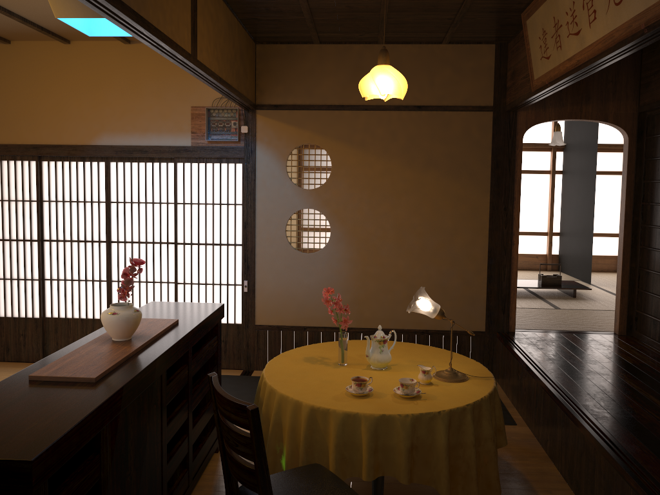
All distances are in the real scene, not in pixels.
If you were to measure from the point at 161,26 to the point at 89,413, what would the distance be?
6.09 ft

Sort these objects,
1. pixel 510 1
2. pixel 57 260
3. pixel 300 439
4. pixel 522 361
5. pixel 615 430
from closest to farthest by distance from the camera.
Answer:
pixel 300 439 < pixel 615 430 < pixel 510 1 < pixel 522 361 < pixel 57 260

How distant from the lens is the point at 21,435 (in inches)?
68.5

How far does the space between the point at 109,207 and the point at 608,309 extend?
540 cm

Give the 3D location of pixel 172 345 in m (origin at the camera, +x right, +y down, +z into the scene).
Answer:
(-0.76, 0.55, 2.74)

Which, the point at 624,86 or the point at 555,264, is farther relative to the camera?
the point at 555,264

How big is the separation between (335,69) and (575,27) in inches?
92.1

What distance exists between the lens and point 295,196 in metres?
5.28

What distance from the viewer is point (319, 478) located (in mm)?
2464

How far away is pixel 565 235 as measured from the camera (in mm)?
9042

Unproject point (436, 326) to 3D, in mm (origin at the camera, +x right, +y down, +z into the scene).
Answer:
(982, 884, 5291)

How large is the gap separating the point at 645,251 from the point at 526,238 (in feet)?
28.3

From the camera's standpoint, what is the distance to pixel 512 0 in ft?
13.0

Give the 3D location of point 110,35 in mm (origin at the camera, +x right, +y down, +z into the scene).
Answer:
(-1498, -1337, 3900)

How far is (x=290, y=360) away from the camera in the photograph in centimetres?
345

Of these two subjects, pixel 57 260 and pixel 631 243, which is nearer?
pixel 631 243

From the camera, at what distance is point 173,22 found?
9.82 ft

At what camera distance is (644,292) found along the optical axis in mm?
4982

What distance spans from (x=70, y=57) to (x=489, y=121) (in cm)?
390

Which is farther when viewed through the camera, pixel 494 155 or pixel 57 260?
pixel 57 260

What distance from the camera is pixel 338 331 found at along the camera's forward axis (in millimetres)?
5343

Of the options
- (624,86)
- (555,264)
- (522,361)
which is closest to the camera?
(522,361)

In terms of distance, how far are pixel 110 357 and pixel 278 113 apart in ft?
10.6
